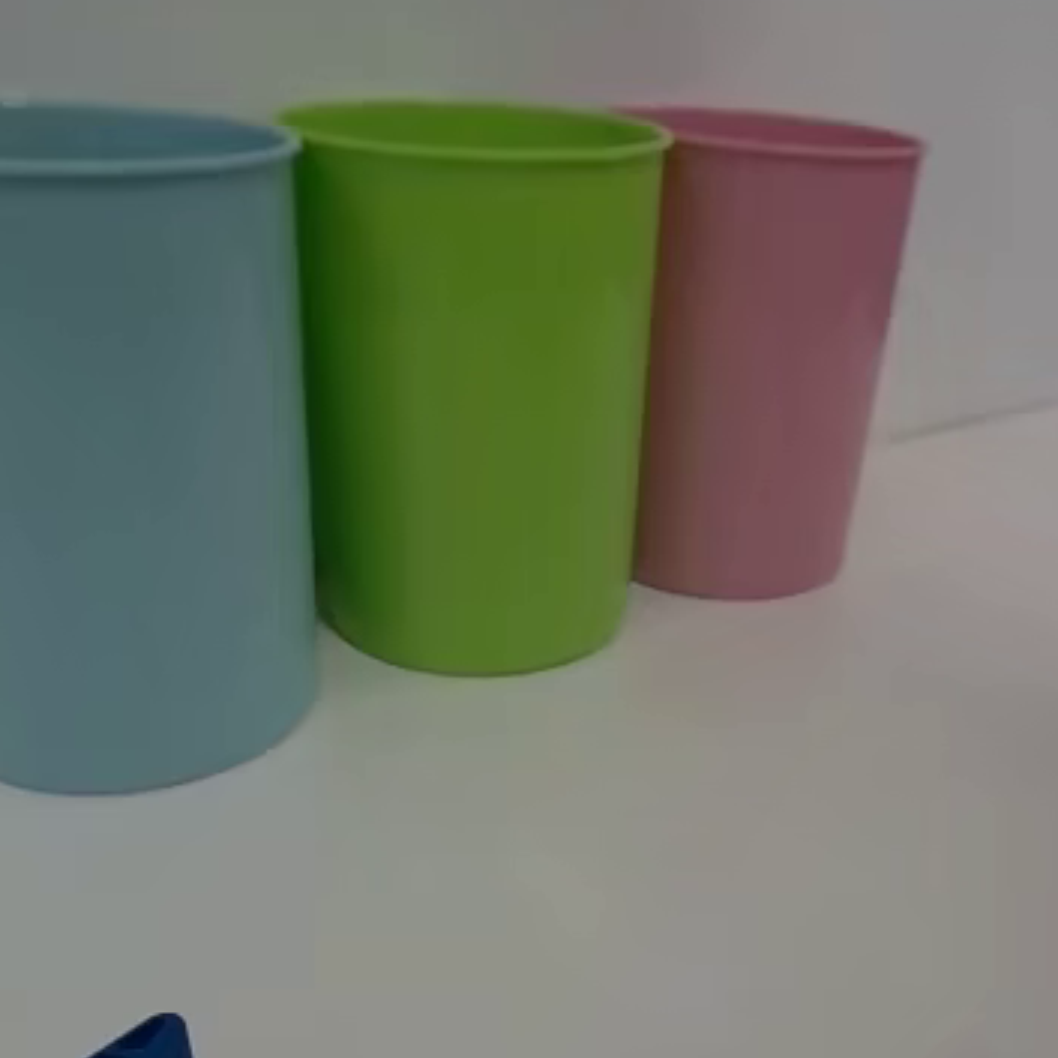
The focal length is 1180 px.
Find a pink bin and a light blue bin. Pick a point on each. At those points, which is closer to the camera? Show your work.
Pink bin: pixel (777, 271), depth ≈ 53.3 cm
Light blue bin: pixel (124, 517), depth ≈ 39.4 cm
Compare the depths: 39.4 < 53.3
Closer to the camera: light blue bin
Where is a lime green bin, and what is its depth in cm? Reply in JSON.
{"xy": [478, 331], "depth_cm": 45.2}
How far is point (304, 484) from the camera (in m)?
0.461
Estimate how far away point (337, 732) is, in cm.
49.1
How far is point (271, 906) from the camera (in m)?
0.400
